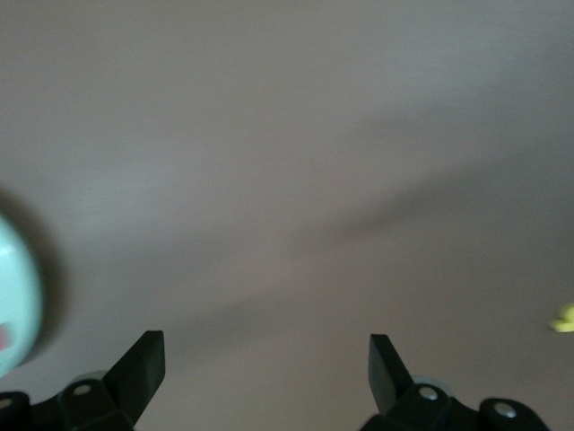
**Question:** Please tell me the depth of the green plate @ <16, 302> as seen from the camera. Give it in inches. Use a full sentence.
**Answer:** From the lens, the green plate @ <16, 302> is about 12.6 in away.

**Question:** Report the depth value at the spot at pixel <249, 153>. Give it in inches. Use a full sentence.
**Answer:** Along the camera's viewing axis, the spot at pixel <249, 153> is 11.8 in out.

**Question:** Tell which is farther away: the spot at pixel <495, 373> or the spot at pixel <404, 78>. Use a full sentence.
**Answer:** Comparing the spot at pixel <495, 373> with the spot at pixel <404, 78>, the object at greater depth is the spot at pixel <495, 373>.

